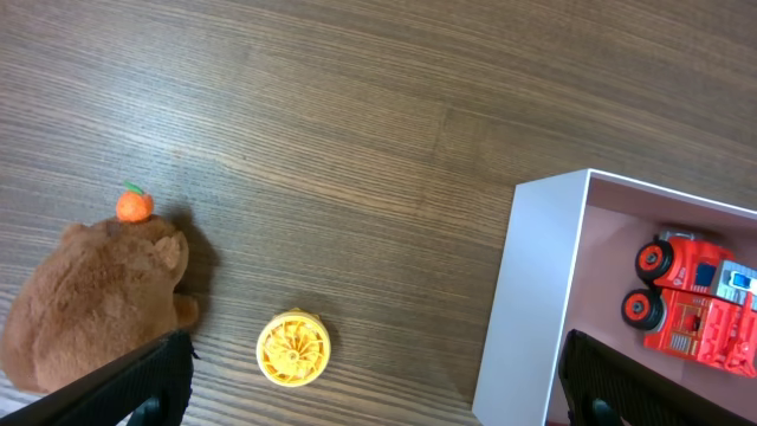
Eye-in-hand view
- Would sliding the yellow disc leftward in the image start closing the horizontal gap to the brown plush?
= yes
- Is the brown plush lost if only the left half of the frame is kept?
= no
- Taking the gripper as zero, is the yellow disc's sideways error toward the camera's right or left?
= left
